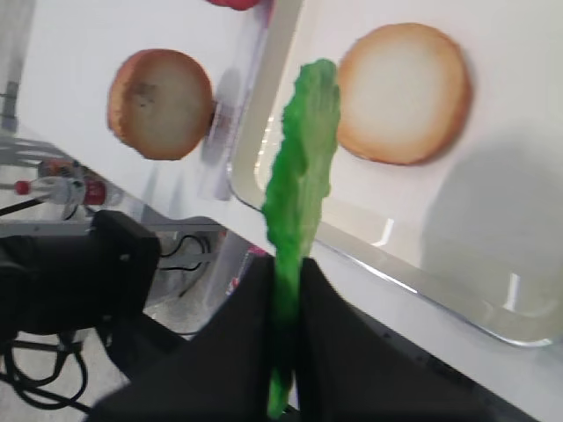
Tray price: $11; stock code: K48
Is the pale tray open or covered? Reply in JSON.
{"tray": "open"}
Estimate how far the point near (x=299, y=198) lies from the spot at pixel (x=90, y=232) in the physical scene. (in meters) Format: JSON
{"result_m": 0.438}
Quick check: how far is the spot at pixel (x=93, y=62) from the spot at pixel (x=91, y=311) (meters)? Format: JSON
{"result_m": 0.297}
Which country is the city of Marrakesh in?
Morocco
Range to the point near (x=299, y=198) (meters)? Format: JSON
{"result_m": 0.105}
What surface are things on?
They are on a white tabletop.
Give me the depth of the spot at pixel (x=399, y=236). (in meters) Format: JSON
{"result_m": 0.296}
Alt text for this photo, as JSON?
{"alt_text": "A long green shape in front of a pale tray and two round, bread-like pieces on a white table"}
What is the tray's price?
The tray's price is $11.
